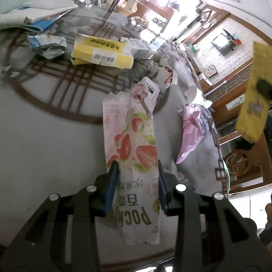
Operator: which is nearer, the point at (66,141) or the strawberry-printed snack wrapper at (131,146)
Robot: the strawberry-printed snack wrapper at (131,146)
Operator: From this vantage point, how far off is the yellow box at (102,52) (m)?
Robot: 0.175 metres
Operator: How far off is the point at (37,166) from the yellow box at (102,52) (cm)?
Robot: 19.2 centimetres
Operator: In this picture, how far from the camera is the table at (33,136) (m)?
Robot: 0.114 metres
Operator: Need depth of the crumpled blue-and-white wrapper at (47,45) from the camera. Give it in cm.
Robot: 12.6 centimetres
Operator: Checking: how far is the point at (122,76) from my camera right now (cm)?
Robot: 23.3 centimetres
